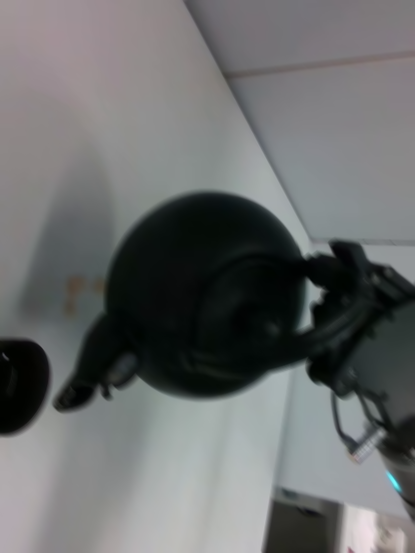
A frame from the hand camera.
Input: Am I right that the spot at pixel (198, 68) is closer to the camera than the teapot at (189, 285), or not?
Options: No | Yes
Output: No
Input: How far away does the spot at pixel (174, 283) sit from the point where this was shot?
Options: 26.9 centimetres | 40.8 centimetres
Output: 26.9 centimetres
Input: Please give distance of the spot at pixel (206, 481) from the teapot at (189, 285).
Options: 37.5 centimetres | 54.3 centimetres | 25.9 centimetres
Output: 37.5 centimetres
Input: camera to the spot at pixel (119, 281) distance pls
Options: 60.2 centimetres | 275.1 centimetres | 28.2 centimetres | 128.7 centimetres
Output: 28.2 centimetres
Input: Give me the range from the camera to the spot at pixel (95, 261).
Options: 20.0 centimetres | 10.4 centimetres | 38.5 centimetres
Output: 38.5 centimetres
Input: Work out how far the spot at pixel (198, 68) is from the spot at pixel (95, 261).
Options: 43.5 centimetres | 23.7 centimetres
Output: 23.7 centimetres
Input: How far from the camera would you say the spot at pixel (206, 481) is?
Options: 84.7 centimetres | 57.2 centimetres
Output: 57.2 centimetres
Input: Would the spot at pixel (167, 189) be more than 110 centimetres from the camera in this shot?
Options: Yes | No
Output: No
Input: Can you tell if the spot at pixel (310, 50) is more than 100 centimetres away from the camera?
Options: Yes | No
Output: No
